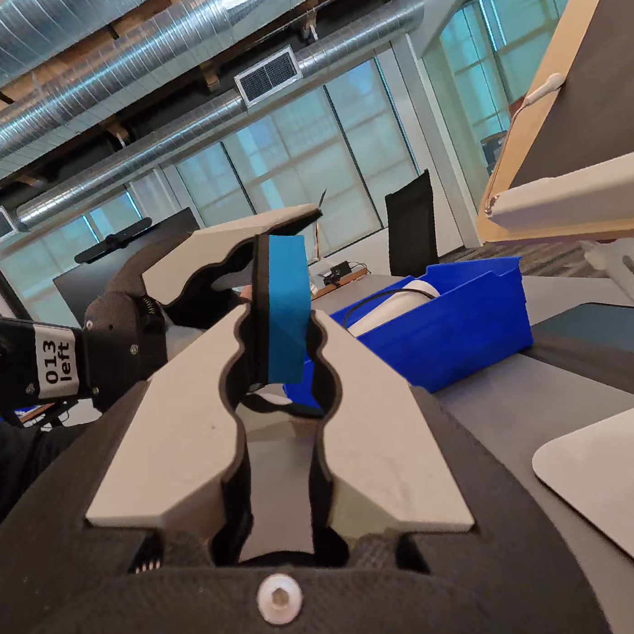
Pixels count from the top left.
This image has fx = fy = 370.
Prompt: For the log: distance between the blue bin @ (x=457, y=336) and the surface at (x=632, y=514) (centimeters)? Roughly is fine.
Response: 23cm.

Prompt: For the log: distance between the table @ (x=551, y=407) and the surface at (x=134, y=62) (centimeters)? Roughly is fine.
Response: 363cm.

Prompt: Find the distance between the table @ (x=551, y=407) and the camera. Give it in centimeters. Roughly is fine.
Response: 32cm.

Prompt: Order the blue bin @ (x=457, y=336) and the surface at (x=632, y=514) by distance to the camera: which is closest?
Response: The surface at (x=632, y=514).

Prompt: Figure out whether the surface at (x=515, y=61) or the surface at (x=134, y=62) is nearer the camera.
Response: The surface at (x=134, y=62).

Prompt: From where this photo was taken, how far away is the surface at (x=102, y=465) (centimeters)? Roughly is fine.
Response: 7cm.

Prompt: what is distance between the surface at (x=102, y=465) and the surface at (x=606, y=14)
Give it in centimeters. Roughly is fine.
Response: 32cm.

